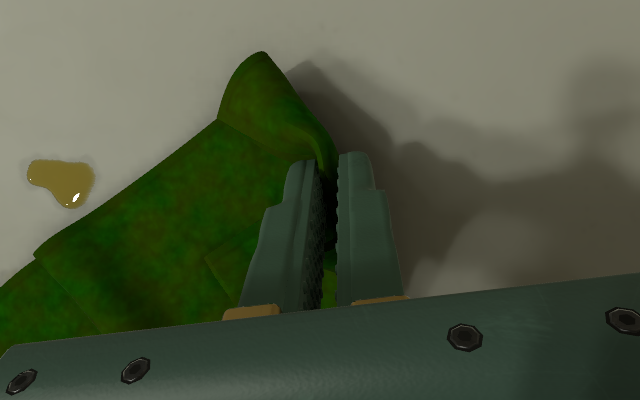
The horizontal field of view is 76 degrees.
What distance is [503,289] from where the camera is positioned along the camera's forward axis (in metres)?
0.06

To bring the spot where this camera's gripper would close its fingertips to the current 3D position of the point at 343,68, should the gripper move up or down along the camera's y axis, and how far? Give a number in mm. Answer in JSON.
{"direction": "up", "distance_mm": 56}

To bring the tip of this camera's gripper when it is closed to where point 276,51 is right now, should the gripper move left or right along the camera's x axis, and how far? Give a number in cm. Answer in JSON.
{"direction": "left", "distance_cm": 2.6}

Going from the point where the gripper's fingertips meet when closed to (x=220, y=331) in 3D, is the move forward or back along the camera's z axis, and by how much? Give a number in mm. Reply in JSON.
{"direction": "back", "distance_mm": 85}

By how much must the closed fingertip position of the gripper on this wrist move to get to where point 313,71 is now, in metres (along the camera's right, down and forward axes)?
(-0.008, -0.054, 0.045)

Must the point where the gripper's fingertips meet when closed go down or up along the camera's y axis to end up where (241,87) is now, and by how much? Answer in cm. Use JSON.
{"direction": "up", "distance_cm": 3.5}

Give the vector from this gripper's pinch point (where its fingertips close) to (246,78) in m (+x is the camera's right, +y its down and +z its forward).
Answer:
(-0.033, -0.039, 0.003)

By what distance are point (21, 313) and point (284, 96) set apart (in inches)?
6.64

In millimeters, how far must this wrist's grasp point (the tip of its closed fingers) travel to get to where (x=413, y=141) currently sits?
66

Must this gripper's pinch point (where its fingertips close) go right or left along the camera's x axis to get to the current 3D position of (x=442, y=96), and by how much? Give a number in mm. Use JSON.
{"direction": "right", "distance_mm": 55}

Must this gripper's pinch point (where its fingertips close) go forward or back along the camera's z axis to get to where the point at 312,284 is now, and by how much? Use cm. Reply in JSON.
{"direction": "back", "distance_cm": 4.7}

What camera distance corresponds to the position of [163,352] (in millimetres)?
66

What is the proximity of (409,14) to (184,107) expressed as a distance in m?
0.12

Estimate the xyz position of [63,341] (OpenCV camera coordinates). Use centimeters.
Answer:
(-4.6, 2.6, 7.4)

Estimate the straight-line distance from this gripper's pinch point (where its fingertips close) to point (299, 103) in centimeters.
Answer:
3.1

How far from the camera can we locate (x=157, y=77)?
19.7 cm

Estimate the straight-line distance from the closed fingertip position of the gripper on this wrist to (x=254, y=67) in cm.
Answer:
5.3

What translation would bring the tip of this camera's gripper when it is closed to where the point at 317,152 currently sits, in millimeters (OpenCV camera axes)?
(-6, -9, -10)

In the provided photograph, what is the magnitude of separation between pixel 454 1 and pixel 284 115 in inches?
4.46

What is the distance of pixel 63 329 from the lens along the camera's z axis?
20.0 cm
